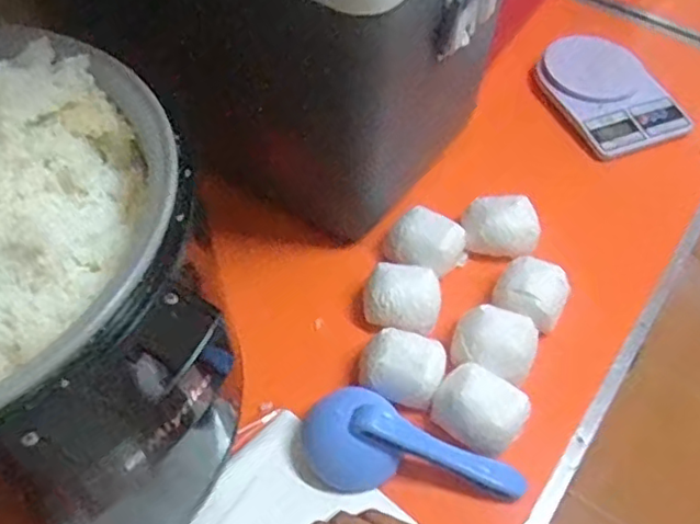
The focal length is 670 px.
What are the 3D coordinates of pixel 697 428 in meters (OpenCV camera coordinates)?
(0.841, 0.403, 1.633)

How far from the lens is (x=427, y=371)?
2.162 ft

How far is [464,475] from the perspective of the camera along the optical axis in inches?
23.86

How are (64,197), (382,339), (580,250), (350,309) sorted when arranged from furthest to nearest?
1. (580,250)
2. (350,309)
3. (382,339)
4. (64,197)

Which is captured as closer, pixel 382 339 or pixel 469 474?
pixel 469 474

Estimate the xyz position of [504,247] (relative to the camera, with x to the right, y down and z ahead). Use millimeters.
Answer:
(182, -17, 794)

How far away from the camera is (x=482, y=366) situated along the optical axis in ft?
2.208

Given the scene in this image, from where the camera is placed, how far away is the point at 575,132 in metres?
0.945

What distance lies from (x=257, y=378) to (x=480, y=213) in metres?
0.322

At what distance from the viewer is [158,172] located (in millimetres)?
435

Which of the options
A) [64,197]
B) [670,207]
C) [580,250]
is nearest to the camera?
[64,197]

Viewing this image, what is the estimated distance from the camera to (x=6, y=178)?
0.465 metres

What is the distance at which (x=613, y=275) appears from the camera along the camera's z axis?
1.165m

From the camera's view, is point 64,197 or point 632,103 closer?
point 64,197

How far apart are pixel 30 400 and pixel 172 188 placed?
14.8 cm

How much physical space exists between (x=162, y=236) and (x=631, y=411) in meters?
1.546

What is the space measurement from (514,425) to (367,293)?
21.0cm

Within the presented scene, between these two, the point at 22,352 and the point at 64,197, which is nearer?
the point at 22,352

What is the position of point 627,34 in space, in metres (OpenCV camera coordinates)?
(0.455, -0.374, 1.107)

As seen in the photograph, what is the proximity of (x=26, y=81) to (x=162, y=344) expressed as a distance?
0.227 meters

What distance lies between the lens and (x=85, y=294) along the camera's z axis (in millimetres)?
419

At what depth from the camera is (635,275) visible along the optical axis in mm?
1143

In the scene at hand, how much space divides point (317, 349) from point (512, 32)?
822 millimetres
